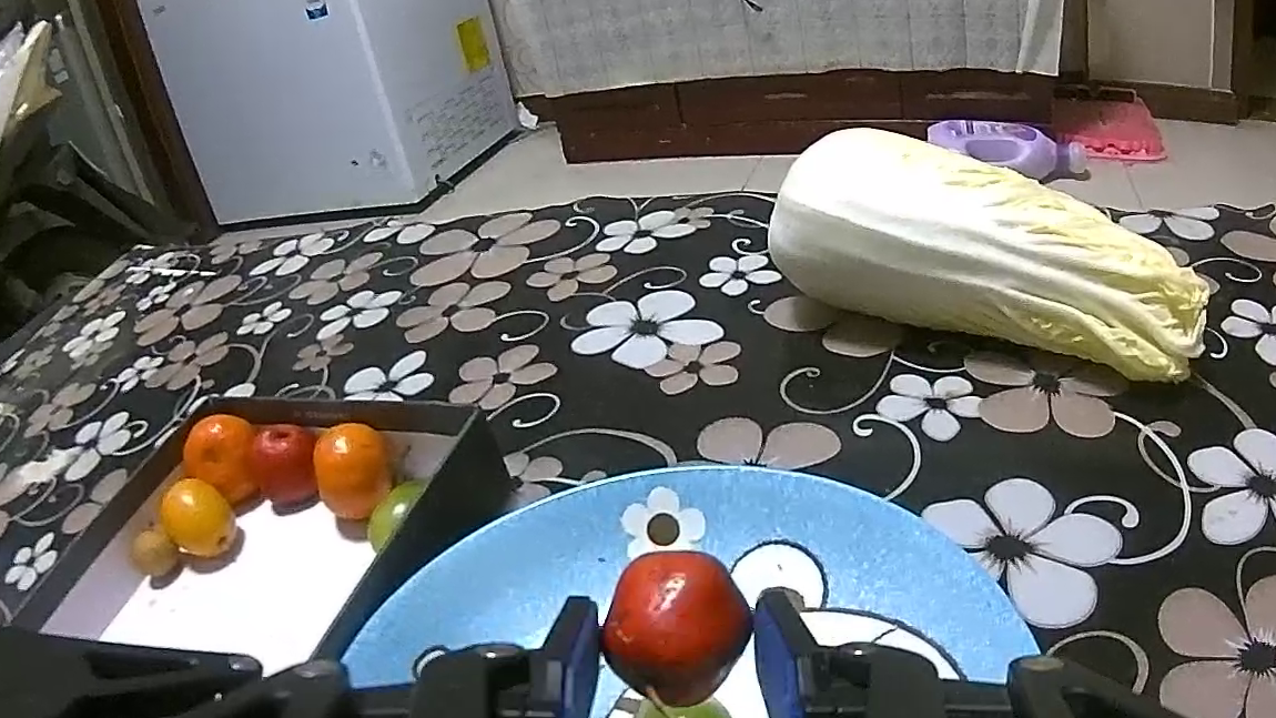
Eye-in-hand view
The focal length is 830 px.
For grasp planning: is the width of the red apple at pixel [679, 615] less than 0.05 meters?
1: No
2: Yes
Answer: 2
Would carrying the blue plate at pixel [870, 570] to the red apple at pixel [679, 615] move it farther from the camera or closer to the camera?
1: farther
2: closer
Answer: 2
In which direction, left or right, would the blue plate at pixel [870, 570] need to slide to be horizontally centred in this wrist-camera image?
1: right
2: left
Answer: 2
